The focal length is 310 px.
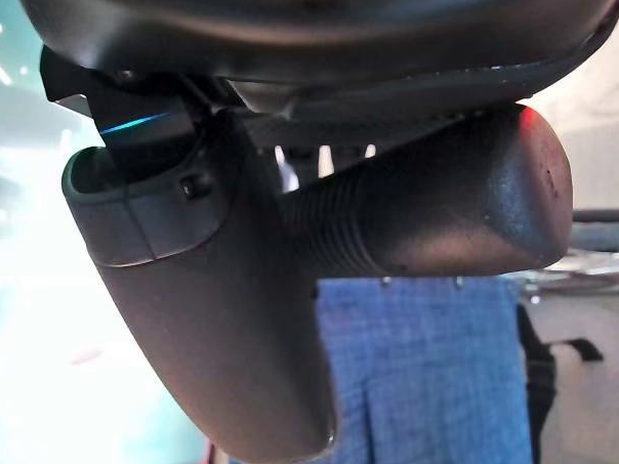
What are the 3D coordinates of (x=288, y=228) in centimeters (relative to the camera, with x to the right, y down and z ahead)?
(-0.5, -0.1, 7.4)

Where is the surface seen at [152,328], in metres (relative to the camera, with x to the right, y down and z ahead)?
(-0.033, 0.020, 0.064)

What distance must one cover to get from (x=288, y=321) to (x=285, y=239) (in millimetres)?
19

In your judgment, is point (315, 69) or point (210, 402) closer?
point (315, 69)

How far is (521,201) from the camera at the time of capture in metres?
0.062

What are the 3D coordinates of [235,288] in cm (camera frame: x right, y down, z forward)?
(-1.5, 1.1, 6.1)

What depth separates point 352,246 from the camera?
7.2 centimetres

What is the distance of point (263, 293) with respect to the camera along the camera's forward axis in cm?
6.5

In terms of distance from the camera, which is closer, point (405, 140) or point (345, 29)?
point (345, 29)

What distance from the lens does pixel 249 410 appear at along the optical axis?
2.96 inches

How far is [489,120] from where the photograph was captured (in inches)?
2.49

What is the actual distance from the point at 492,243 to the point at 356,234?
0.090 ft

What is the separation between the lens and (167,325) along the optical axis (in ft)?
0.208

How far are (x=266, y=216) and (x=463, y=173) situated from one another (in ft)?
0.132

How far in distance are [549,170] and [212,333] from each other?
82 millimetres

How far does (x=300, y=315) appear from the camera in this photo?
73 mm

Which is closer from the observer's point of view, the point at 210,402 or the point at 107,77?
the point at 107,77

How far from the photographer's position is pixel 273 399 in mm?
75

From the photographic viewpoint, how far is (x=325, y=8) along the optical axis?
43 mm

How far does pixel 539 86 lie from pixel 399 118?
0.028 metres

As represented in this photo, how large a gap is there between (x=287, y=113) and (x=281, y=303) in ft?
0.134
